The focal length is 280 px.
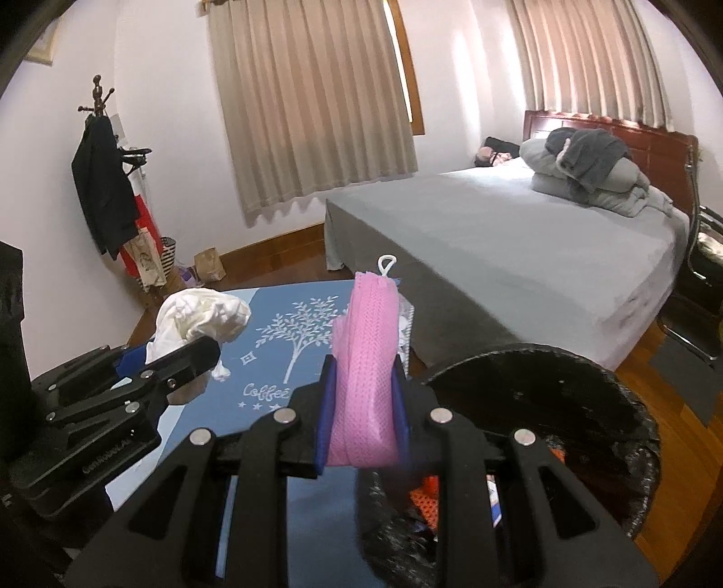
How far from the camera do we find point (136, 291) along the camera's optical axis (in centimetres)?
144.5

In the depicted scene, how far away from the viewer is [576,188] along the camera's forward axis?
984 mm

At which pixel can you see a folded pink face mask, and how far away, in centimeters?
[366,362], 10.5 centimeters

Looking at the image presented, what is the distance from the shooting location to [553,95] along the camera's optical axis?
4.907 feet

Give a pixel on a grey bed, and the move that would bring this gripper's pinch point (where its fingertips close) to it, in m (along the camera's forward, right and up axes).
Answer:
(519, 253), offset (0.537, 0.427, 0.156)

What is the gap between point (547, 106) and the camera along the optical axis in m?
1.619

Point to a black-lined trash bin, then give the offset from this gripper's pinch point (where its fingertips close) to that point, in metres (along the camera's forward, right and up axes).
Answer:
[542,398], offset (0.180, 0.250, -0.106)

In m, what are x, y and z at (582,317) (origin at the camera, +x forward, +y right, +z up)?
(0.418, 0.433, -0.041)

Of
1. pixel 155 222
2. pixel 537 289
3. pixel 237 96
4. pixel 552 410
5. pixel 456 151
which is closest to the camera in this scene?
pixel 552 410

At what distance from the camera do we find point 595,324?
409mm

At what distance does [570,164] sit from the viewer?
0.907 m

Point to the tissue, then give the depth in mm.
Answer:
(198, 316), 133 mm

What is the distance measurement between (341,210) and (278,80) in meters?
1.286

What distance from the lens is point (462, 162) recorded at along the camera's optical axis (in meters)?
2.512

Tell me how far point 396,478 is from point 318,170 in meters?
2.204

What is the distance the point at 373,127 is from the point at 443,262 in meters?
1.829

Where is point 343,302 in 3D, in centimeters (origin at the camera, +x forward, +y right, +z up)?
(53.4, -3.7, -1.1)

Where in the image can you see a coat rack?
[98, 97]

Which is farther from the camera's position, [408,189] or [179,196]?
[179,196]

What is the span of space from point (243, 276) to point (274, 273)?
283 mm

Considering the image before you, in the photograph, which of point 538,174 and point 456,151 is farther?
point 456,151

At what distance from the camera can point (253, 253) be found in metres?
2.206
